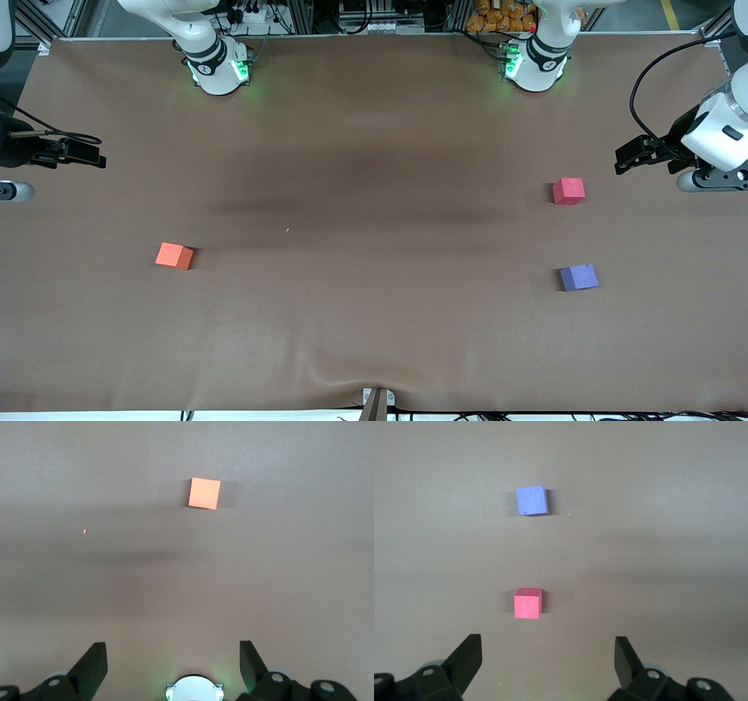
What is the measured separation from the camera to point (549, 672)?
65.6cm

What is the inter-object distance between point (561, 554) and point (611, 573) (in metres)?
0.142

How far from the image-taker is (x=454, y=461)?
0.545m

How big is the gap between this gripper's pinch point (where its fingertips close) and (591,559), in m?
0.437

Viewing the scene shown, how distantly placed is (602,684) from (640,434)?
67.6 cm

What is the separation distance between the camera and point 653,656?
0.639m

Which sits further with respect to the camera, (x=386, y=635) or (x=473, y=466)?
(x=386, y=635)

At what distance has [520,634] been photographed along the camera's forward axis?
63.3 cm

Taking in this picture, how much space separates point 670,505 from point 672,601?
25.3 centimetres

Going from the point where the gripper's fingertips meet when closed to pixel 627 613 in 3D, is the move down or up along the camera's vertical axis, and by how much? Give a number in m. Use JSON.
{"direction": "down", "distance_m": 0.075}

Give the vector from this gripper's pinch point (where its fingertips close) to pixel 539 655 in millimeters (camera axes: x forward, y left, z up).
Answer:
(481, 58, -202)

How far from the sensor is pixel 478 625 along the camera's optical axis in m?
0.630

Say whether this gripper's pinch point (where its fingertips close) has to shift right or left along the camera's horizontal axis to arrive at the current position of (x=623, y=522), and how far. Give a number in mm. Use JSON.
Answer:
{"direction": "right", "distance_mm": 163}

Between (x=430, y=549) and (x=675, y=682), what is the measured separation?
63.4 cm

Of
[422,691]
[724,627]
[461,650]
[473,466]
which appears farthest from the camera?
[724,627]

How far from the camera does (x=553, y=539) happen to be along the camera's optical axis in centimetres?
57.8

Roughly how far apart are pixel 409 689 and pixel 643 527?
0.561 metres

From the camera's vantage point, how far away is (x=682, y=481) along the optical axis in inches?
21.44

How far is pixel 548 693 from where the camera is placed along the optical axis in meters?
0.670

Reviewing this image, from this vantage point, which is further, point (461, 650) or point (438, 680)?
point (461, 650)

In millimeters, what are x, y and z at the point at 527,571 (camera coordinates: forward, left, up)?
(597, 92, -22)

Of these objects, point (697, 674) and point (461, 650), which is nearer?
point (461, 650)

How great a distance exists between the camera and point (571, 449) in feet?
1.754

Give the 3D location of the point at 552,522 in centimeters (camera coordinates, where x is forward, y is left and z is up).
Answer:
(57.0, 2.4, 10.3)

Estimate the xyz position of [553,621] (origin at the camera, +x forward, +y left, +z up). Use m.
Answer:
(0.624, 0.025, -0.161)

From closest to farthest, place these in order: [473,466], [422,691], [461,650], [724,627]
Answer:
[422,691] < [461,650] < [473,466] < [724,627]

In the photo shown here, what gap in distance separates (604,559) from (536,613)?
0.726ft
